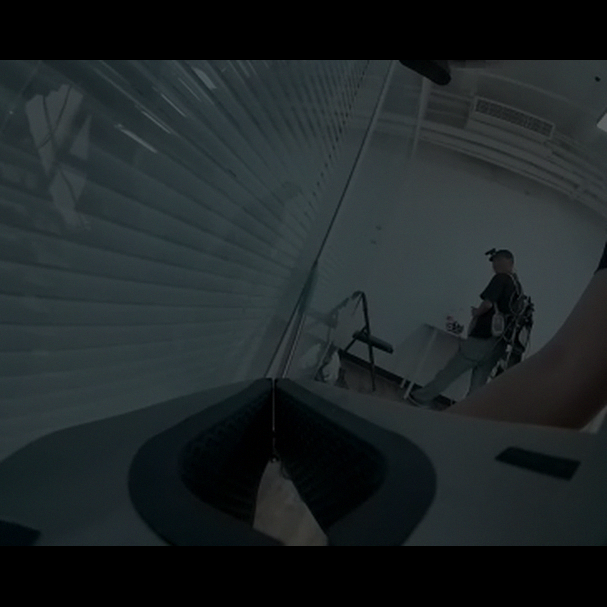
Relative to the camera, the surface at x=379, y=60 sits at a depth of 44 centimeters.
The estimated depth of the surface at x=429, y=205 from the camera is 258 centimeters.
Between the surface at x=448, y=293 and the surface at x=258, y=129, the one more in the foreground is the surface at x=258, y=129.
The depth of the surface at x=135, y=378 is 25 centimeters.
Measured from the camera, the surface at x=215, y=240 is 27 centimeters away.
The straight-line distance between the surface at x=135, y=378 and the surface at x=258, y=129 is 32 centimeters.
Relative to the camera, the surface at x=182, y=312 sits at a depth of 27 centimeters.
